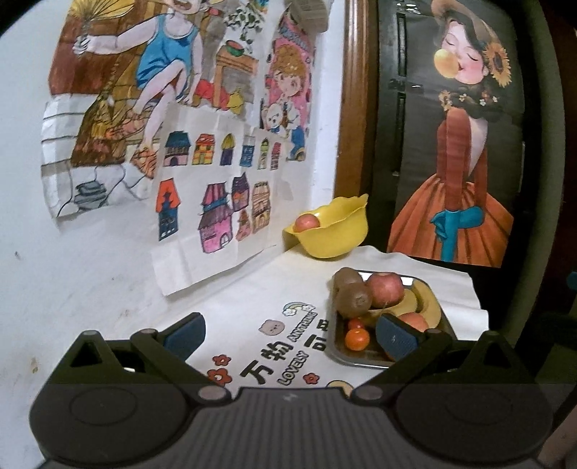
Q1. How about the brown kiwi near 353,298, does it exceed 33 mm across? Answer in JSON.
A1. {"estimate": true}

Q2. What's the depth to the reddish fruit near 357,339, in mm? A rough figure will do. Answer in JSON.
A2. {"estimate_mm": 331}

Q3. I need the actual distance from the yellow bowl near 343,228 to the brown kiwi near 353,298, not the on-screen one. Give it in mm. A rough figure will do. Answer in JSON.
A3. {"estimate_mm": 241}

